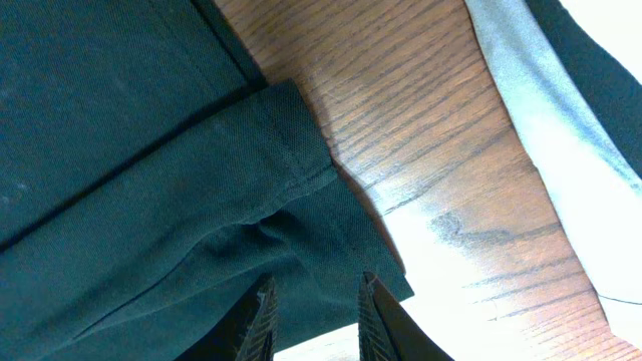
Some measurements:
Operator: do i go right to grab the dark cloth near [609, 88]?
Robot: Yep
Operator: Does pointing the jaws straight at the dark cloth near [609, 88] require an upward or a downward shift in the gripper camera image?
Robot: Up
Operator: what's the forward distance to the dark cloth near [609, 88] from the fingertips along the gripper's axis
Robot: 2.0 inches
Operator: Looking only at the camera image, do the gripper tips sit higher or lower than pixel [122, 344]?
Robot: Higher
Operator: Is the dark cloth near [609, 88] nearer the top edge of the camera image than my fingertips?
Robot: Yep
